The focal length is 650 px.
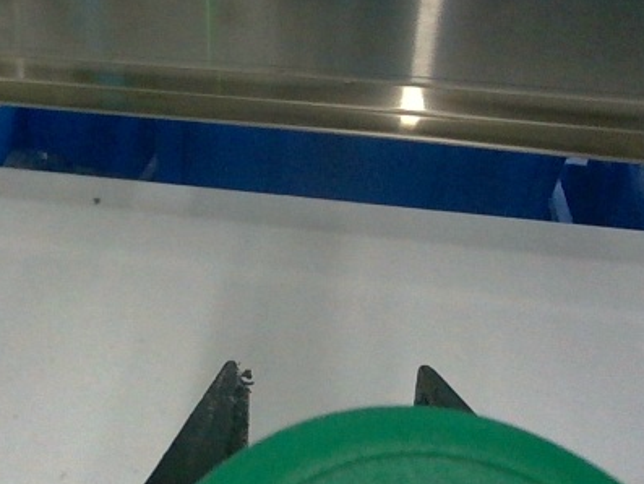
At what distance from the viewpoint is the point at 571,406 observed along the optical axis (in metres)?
0.340

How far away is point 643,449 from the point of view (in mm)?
326

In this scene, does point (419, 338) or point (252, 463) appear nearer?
point (252, 463)

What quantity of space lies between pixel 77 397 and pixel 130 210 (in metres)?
0.143

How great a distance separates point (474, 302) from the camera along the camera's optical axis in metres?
0.385

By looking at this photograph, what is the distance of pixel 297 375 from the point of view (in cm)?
34.1

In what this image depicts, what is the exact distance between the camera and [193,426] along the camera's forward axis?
0.278 feet

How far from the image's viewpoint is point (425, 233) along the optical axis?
425 millimetres

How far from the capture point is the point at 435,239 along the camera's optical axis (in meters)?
0.420

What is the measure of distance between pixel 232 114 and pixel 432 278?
15.2 centimetres

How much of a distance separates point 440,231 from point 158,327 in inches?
7.39

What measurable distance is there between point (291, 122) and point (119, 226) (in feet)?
0.494

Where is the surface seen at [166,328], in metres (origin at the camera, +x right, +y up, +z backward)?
(-0.087, -0.049, -0.358)

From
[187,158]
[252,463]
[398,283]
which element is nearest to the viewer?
[252,463]

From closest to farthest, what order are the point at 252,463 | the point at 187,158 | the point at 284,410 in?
the point at 252,463 < the point at 284,410 < the point at 187,158

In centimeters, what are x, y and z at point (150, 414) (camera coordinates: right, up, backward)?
(-8.6, -8.6, -31.9)

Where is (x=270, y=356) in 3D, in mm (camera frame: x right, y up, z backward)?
(-28, -61, -349)

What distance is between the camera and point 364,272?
1.301ft

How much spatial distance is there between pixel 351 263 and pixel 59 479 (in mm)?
201

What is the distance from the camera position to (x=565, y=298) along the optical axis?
0.392 meters

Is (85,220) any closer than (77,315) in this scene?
No

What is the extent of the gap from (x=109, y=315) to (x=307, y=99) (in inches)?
6.50

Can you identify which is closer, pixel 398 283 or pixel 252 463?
pixel 252 463
